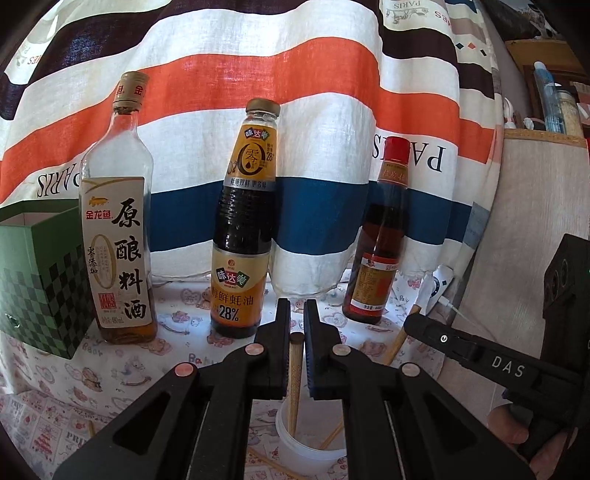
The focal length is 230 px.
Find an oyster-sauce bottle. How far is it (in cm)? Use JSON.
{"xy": [245, 229], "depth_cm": 20.4}
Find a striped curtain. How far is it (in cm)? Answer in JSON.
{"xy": [295, 74], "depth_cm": 17.1}
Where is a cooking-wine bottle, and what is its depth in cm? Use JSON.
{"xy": [118, 222], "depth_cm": 14.3}
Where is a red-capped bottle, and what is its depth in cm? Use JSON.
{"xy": [380, 236], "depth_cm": 27.8}
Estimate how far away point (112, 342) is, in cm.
16.2
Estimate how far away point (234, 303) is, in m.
0.218
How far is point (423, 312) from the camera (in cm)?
30.9
